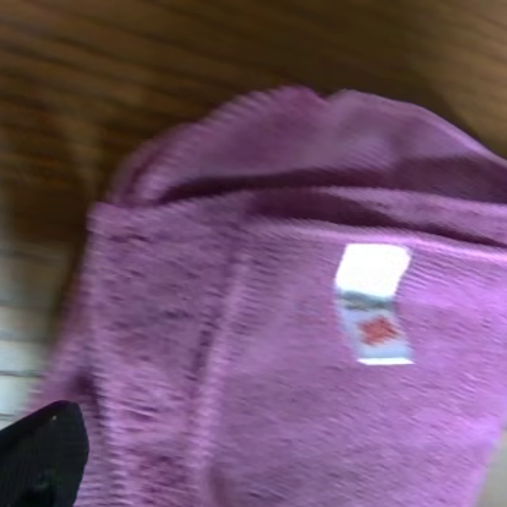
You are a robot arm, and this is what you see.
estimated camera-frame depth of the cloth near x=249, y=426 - 14 cm.
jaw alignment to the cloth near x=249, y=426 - 1 cm to the left; 3 cm down.
